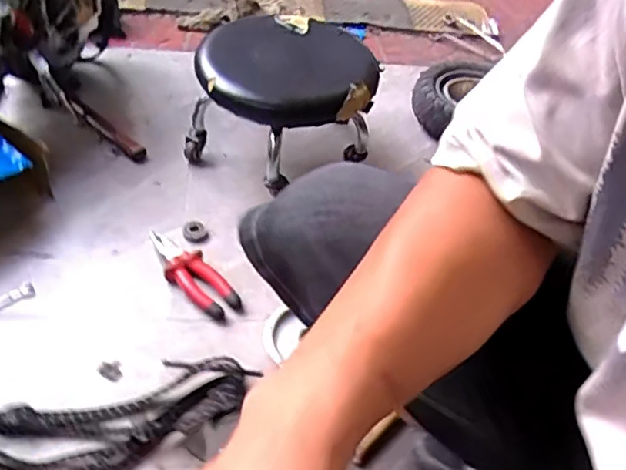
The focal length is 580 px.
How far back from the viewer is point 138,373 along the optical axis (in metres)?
0.78

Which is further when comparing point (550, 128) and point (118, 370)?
point (118, 370)

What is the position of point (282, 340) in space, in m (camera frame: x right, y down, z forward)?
(-0.042, 0.145, 0.790)

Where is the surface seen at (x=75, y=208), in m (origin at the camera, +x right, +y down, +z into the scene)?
(-0.402, -0.044, 0.980)

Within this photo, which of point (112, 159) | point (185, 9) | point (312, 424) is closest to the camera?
point (312, 424)

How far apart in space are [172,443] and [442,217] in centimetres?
52.1

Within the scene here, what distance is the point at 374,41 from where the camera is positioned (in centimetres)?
157.7

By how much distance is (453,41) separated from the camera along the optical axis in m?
1.62

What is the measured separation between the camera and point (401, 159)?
1.18 meters

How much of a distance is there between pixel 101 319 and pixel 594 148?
72.1cm

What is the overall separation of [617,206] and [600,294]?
2.56 inches

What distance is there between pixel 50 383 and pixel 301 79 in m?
0.60

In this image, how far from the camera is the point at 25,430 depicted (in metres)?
0.70

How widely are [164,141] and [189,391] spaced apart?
558mm

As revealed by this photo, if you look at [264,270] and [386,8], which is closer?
[264,270]

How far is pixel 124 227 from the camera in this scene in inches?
37.98

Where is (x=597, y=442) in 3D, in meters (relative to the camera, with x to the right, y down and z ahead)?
(0.152, 0.111, 0.306)

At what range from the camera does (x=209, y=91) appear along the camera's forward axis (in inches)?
38.16

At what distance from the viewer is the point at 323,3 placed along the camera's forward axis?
5.614ft

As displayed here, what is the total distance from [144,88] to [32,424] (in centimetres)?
79.8

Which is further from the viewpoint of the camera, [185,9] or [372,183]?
[185,9]

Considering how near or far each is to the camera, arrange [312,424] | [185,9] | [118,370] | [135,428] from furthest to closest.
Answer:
[185,9], [118,370], [135,428], [312,424]

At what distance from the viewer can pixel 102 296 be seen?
858mm
